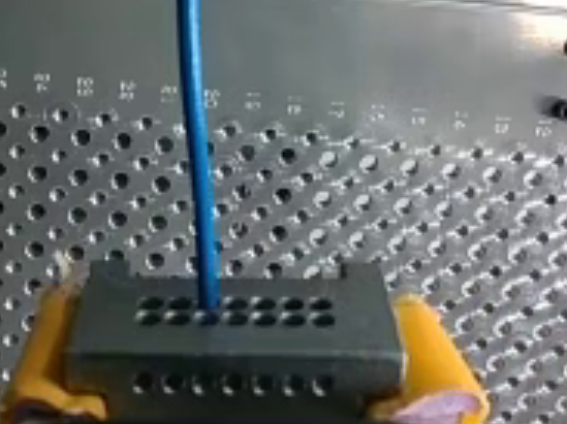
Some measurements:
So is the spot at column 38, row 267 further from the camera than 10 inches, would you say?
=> yes
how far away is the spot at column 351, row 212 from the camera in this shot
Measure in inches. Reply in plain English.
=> From where the picture was taken, the spot at column 351, row 212 is about 18.2 inches away.
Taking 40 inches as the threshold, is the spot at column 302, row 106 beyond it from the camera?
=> no
